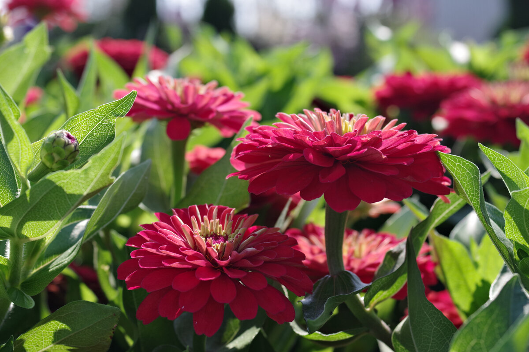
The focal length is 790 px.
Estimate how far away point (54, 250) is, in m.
0.34
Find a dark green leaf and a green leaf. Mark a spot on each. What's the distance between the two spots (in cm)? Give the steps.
Dark green leaf: at (120, 197), depth ≈ 33.1 cm
Green leaf: at (476, 201), depth ≈ 30.5 cm
Difference across the image ≈ 14.3 cm
Depth difference = 33.1 − 30.5 = 2.6 cm
Straight-line distance = √(difference across the image² + depth difference²) = √(14.3² + 2.6²) = 14.5 cm
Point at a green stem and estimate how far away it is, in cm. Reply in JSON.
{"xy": [335, 239], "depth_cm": 33.2}
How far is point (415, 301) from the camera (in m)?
0.31
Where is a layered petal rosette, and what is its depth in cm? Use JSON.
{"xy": [339, 159], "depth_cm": 30.3}
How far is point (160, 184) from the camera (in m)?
0.43
